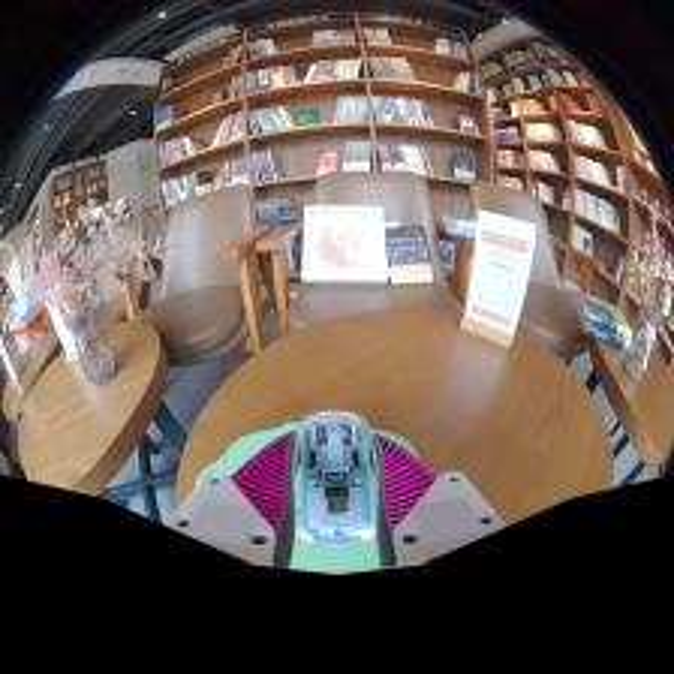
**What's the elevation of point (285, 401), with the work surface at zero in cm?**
0.0cm

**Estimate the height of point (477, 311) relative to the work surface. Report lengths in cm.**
4.0cm

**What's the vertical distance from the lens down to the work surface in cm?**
25.3cm

